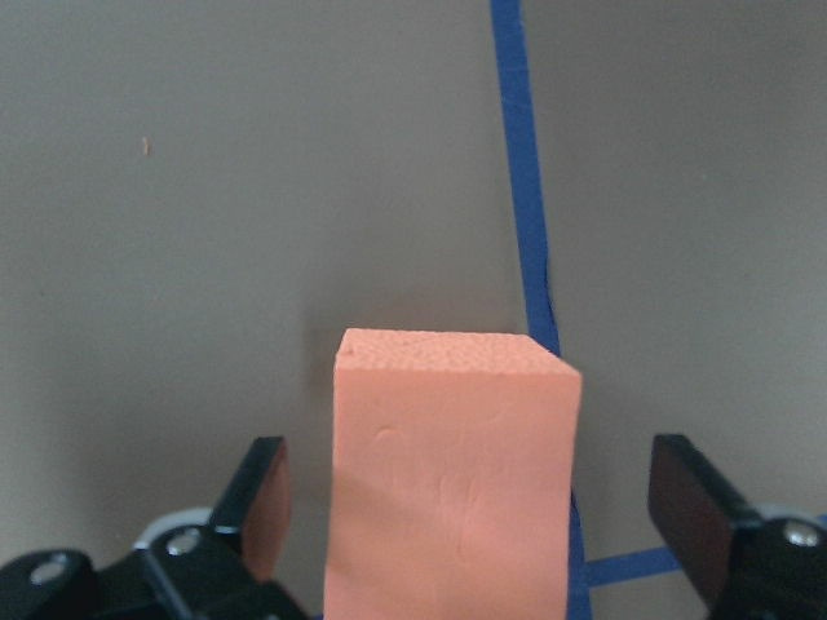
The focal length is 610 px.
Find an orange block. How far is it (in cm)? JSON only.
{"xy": [455, 425], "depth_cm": 14.0}
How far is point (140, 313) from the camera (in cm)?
19.1
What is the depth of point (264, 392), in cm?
19.7
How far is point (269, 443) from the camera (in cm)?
14.2
